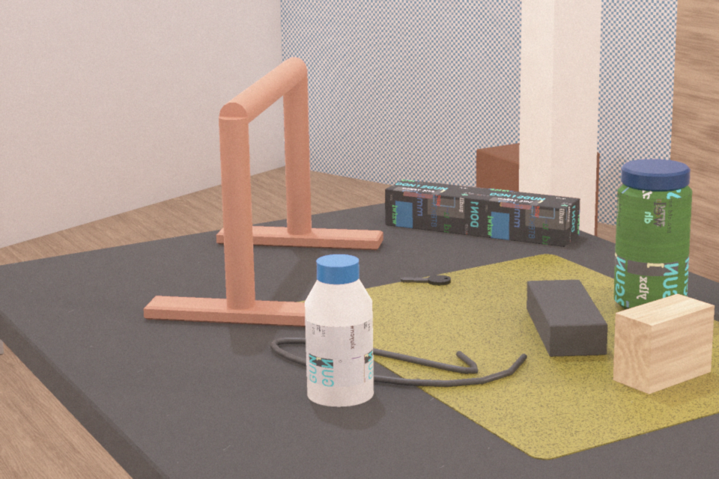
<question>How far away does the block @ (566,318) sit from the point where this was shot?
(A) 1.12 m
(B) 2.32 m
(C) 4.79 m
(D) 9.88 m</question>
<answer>(A)</answer>
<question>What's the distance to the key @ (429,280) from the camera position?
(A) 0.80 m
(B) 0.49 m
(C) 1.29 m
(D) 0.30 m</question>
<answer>(C)</answer>
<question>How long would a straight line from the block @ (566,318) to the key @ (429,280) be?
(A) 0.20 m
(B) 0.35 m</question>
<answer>(A)</answer>
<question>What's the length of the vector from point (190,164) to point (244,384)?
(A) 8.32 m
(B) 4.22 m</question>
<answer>(B)</answer>
